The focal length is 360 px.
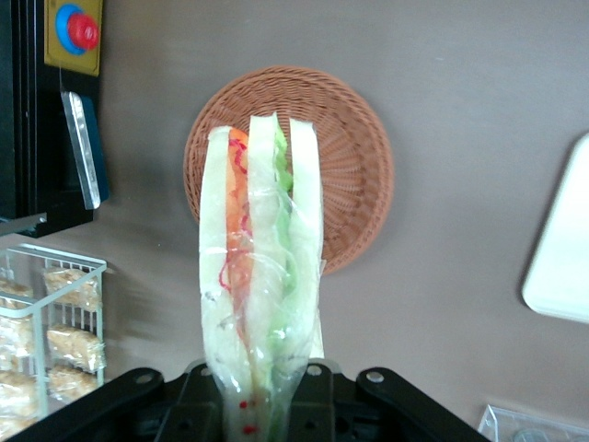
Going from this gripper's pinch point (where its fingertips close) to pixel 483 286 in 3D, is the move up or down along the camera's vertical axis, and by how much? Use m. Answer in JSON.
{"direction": "down", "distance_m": 0.041}

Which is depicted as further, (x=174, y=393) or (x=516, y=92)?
(x=516, y=92)

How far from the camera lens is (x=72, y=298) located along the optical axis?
61.6cm

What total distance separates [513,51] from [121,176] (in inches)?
23.60

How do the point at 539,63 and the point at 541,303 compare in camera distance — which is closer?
the point at 539,63

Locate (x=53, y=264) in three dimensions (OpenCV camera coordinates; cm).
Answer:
(-44.4, 7.1, 64.7)

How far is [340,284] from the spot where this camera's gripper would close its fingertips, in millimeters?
427

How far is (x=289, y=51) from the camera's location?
1.627ft

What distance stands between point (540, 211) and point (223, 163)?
0.521 meters

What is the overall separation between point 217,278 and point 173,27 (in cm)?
52.3

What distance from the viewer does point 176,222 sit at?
598 mm

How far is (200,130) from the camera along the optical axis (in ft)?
1.615

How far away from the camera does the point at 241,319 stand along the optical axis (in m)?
0.112

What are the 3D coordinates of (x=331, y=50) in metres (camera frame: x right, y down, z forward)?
(0.048, -0.241, 0.487)

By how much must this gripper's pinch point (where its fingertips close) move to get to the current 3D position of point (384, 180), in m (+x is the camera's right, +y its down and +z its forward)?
(0.126, -0.112, 0.303)

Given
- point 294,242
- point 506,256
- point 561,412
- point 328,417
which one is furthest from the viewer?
point 561,412

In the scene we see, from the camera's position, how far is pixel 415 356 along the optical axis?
594 millimetres

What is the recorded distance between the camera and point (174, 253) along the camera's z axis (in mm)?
615

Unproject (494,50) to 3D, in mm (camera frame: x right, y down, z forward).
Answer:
(254, -226, 455)

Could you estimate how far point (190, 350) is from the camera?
665 mm

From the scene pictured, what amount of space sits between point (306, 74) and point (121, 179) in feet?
1.163

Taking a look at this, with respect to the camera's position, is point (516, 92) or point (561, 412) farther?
point (561, 412)

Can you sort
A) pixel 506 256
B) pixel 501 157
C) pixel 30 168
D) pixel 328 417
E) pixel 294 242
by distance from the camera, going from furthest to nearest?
pixel 506 256 → pixel 501 157 → pixel 30 168 → pixel 294 242 → pixel 328 417

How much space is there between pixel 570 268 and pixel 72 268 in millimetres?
798

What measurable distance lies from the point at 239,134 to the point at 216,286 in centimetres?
6.3

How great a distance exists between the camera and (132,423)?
0.103 metres

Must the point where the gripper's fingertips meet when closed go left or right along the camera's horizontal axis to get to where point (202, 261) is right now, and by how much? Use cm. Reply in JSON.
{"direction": "left", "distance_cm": 2.0}
